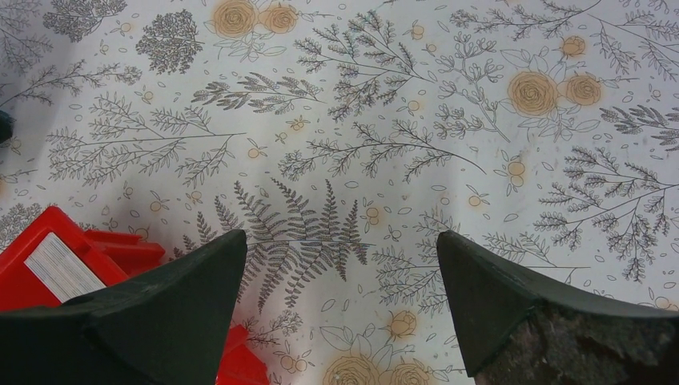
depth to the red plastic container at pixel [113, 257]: 200 millimetres
